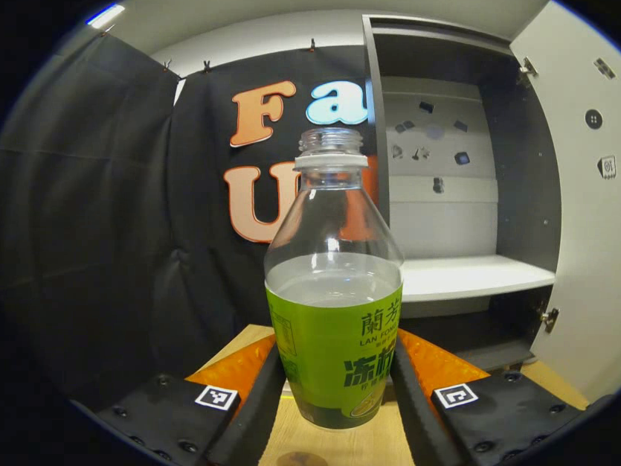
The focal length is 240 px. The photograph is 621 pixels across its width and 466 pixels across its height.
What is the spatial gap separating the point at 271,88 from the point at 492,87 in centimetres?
78.3

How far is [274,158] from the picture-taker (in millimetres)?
780

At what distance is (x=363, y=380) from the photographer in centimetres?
9.1

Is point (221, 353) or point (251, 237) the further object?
point (251, 237)

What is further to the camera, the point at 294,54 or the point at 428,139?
the point at 294,54

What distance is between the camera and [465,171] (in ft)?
1.696

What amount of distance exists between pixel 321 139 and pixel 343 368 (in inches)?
4.49

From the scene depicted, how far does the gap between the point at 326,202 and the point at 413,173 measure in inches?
21.42

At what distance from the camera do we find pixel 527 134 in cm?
31.3

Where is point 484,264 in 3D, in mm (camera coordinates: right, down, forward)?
(378, 84, 416)

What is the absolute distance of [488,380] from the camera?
0.056 metres

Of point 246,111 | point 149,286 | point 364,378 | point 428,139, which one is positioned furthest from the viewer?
point 246,111

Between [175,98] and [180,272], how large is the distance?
0.841 meters

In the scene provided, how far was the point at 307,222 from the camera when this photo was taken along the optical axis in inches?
3.79

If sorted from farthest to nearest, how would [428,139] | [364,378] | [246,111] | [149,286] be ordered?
[246,111]
[149,286]
[428,139]
[364,378]

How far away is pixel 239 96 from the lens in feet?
2.575

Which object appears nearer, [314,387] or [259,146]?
[314,387]

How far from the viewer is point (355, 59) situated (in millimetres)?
705

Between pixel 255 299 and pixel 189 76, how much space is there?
119.5cm

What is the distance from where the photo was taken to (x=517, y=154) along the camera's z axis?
374 millimetres

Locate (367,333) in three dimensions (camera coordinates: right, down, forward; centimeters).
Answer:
(2.1, 4.6, 8.5)

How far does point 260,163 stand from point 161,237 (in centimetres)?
47.6

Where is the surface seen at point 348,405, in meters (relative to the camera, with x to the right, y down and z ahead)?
(0.016, 0.106, 0.095)
